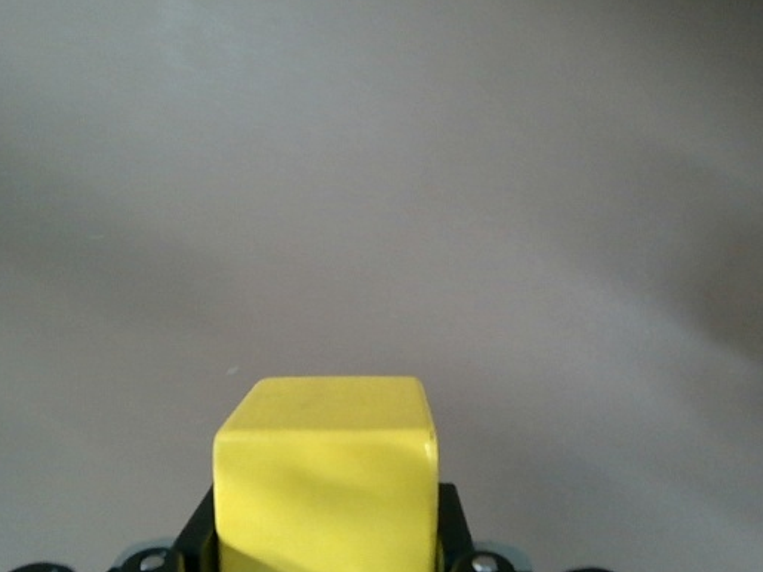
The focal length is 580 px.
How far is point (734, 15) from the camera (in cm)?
35.3
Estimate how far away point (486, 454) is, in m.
0.403
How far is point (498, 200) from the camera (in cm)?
37.7
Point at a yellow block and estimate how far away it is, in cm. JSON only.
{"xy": [323, 460], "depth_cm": 13.1}
